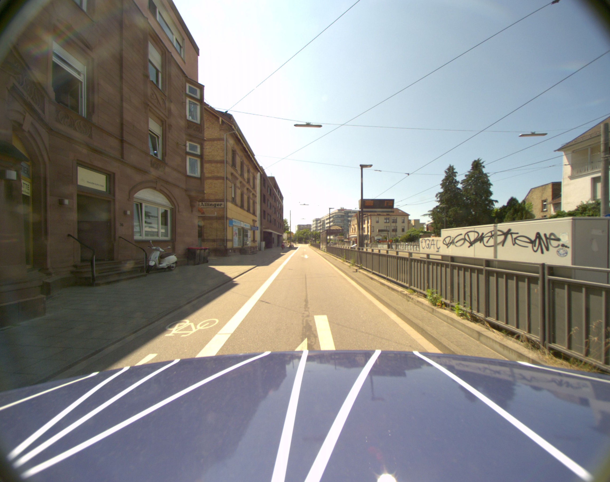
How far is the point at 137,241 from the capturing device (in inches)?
377

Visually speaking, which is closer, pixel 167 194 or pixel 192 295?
pixel 192 295

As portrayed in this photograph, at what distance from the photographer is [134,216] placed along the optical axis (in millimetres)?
9643

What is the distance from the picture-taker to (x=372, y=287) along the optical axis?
22.3 feet

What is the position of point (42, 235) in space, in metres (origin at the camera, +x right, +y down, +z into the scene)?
(-7.14, -0.20, 5.79)

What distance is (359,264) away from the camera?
960 centimetres

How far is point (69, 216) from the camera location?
6.54 metres

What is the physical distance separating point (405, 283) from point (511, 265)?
279cm

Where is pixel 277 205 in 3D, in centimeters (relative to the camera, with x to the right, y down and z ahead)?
(-769, -1019, 5812)

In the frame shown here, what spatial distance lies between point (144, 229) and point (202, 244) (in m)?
10.4

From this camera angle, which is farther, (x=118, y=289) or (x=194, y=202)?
(x=194, y=202)

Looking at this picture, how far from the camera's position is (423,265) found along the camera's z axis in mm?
4580

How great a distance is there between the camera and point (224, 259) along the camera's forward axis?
754 inches

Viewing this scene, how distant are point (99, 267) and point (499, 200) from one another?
52.5m

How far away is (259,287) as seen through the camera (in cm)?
801

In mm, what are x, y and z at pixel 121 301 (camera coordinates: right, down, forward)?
(-4907, 1536, 5679)

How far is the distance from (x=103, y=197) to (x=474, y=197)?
49.3 meters

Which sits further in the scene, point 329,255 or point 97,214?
point 329,255

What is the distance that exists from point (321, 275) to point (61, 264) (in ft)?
28.9

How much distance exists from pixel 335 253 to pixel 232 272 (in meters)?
8.34

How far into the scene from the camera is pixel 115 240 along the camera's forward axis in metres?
8.13

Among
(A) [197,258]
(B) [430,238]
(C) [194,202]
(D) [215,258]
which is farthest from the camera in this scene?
(B) [430,238]

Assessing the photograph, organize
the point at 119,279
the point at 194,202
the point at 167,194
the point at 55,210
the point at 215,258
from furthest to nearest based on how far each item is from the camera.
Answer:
the point at 215,258 → the point at 194,202 → the point at 167,194 → the point at 119,279 → the point at 55,210
